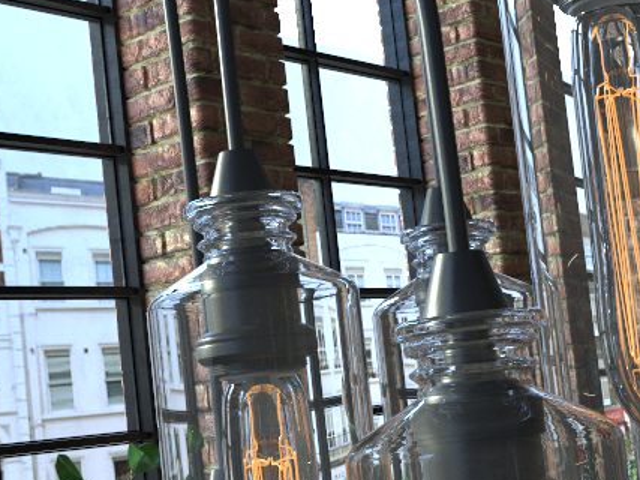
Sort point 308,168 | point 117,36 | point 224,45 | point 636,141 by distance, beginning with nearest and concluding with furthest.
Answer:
point 636,141
point 224,45
point 117,36
point 308,168

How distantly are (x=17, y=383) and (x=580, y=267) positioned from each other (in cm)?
254

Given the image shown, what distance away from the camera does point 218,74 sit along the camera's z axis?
10.2 feet

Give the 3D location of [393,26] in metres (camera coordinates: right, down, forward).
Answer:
(0.23, -0.67, 4.19)

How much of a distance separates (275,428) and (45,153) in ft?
8.77

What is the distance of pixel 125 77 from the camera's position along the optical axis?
10.5ft

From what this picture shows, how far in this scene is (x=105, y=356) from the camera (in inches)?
120

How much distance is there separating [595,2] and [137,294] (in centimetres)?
274

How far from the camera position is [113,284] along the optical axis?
311 cm

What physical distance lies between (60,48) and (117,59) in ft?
0.47

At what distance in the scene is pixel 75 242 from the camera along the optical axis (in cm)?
305

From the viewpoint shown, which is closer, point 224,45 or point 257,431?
point 257,431

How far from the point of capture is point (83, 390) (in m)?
2.99

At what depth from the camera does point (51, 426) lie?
114 inches

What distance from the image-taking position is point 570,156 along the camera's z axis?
448 millimetres

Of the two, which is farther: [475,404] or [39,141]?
[39,141]

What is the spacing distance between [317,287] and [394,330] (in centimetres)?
9

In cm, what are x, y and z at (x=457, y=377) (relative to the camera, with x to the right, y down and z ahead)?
(4, 4, 36)

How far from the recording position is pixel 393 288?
12.8ft

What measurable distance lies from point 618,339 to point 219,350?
5.2 inches

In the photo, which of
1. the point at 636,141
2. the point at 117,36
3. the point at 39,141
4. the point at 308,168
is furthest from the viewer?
the point at 308,168

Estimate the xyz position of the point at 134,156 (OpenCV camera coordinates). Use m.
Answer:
(-0.45, -0.20, 3.17)

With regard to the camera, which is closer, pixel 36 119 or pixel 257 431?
pixel 257 431
